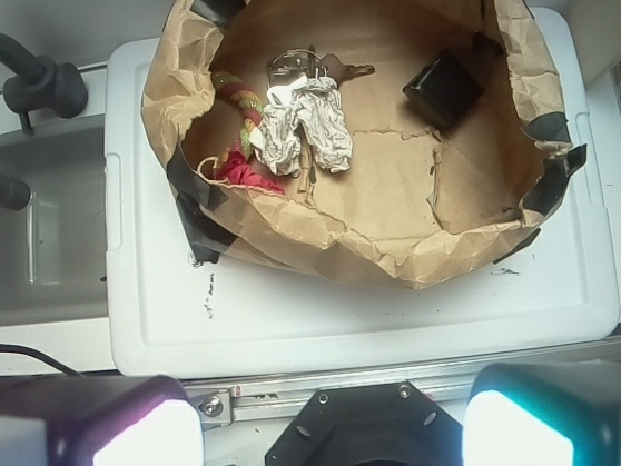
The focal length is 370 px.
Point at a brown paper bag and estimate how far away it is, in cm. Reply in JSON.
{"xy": [431, 205], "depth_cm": 29.3}
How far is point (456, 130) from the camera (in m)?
0.30
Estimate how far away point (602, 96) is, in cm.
29.5
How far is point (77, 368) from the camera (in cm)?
29.3
